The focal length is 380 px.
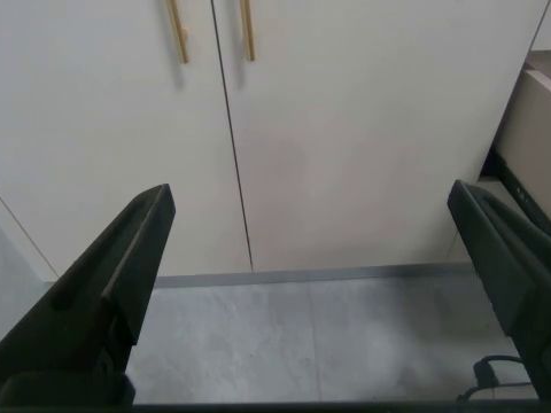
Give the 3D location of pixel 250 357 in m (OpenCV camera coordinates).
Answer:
(-0.049, 0.299, 0.746)

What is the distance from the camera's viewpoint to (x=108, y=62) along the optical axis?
471 mm

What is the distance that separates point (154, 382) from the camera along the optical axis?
71.7 centimetres

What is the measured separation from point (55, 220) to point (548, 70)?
2.676 ft

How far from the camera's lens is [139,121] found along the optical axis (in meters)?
0.53

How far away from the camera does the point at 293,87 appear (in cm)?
51.2

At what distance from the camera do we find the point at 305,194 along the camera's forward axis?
647 mm

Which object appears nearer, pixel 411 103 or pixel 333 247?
pixel 411 103

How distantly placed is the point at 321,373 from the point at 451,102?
1.742 feet

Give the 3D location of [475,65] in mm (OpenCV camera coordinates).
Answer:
(271, -190, 503)

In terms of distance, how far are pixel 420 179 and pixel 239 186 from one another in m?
0.31

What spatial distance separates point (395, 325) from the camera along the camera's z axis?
78.8 centimetres

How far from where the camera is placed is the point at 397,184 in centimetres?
64.0

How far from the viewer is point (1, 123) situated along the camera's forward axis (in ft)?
1.69

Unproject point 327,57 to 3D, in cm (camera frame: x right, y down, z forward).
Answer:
(6.7, -19.1, 48.5)

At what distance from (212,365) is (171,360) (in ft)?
0.27

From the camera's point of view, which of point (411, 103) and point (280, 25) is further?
point (411, 103)

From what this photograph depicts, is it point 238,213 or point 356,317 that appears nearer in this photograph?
point 238,213

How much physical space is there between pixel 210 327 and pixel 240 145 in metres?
0.42

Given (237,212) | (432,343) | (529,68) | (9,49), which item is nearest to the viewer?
(9,49)

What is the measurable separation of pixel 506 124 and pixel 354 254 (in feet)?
1.16

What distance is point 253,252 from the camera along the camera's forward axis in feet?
2.44

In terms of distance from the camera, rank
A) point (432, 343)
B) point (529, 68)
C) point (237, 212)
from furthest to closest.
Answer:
point (432, 343) → point (237, 212) → point (529, 68)
